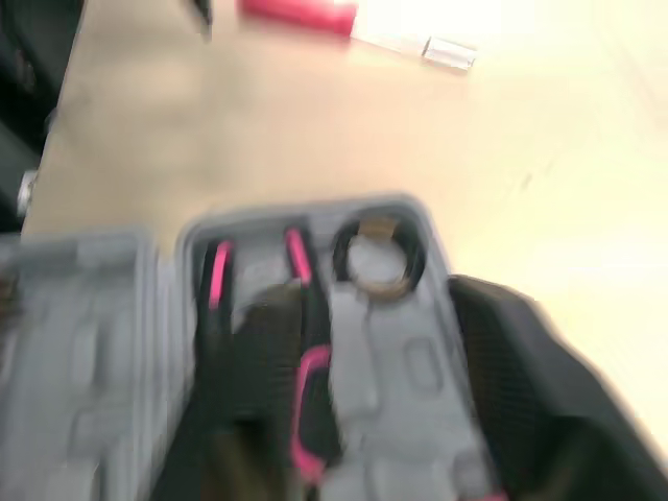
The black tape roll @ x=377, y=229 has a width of 4 cm.
